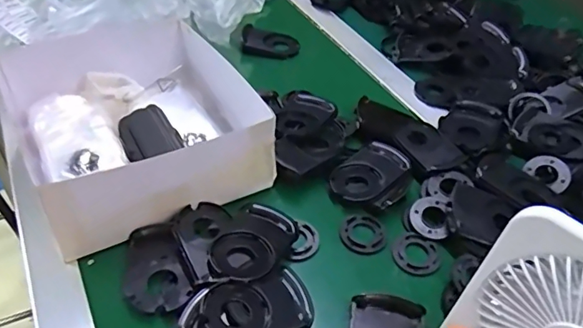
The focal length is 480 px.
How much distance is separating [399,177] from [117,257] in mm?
276

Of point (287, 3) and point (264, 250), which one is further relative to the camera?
point (287, 3)

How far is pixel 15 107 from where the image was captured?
51.5cm

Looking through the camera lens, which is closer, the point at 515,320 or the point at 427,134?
the point at 515,320

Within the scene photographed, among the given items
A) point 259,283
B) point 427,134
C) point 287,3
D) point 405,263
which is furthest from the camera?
point 287,3

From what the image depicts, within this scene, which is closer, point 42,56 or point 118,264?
point 118,264

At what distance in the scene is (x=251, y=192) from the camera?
1.551ft

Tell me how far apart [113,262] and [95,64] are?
23.1 cm

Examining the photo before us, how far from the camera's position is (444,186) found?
19.04 inches

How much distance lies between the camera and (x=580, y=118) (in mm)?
563

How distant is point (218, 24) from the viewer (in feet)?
2.11

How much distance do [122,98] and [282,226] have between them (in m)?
0.23

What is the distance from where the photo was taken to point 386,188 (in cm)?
47.5

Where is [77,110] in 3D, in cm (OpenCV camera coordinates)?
(-21.9, -5.5, 49.4)

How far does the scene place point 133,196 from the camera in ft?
1.29

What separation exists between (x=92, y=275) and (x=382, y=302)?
24.2 cm

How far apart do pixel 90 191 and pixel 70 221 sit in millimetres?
35

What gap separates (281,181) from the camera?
0.49 m

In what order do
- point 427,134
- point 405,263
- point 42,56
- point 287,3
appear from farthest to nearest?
1. point 287,3
2. point 427,134
3. point 42,56
4. point 405,263

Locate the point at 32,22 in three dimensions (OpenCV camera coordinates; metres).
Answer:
(-0.314, -0.172, 0.586)

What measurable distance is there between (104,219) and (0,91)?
0.21 m

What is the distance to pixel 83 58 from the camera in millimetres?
514

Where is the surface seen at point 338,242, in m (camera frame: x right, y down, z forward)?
(0.044, 0.073, 0.446)
